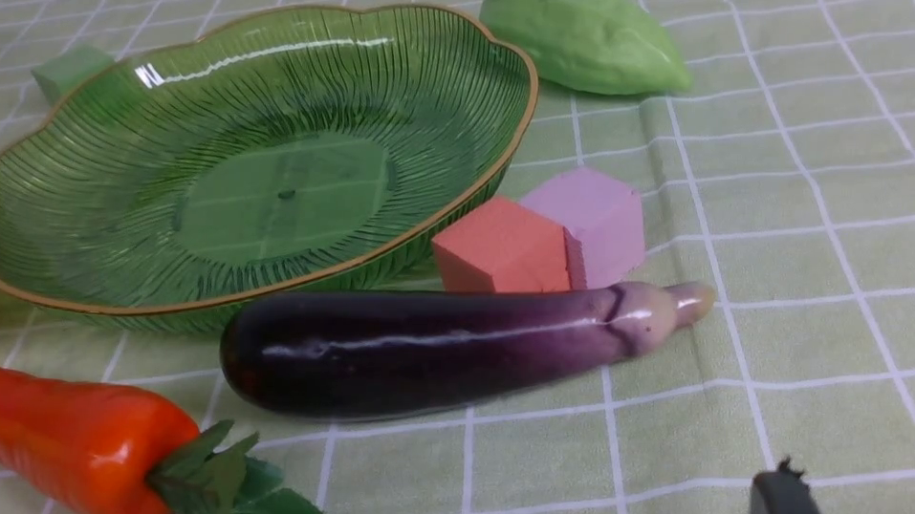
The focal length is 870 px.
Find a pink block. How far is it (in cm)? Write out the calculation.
Position in the image: (591, 219)
Edges: (559, 175), (635, 267)
Size in pixels = sqrt((635 - 559)^2 + (267 - 175)^2) = 119 px
Physical size: about 4.7 cm
Distance from the camera = focal length * physical size / size in pixels = 870 * 4.7 / 119 = 34.4 cm
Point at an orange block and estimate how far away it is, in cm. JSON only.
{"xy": [500, 248], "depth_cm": 30.7}
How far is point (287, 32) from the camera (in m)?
0.47
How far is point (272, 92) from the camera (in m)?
0.47
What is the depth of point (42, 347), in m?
0.36
